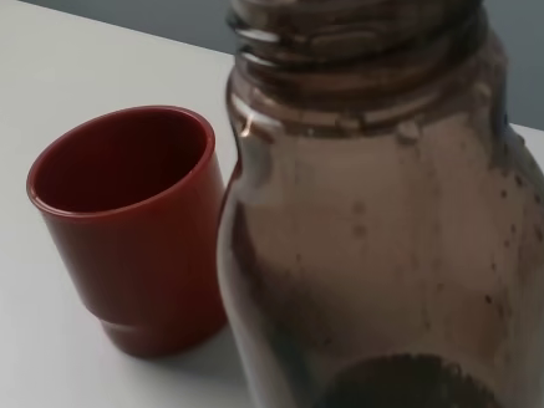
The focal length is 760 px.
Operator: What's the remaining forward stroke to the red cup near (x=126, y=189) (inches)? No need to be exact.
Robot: The forward offset of the red cup near (x=126, y=189) from the gripper's fingertips along the approach axis is 9 inches.
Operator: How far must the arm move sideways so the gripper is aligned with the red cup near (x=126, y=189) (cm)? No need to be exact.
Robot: To line the gripper up with the red cup near (x=126, y=189), it needs to move 6 centimeters to the left.
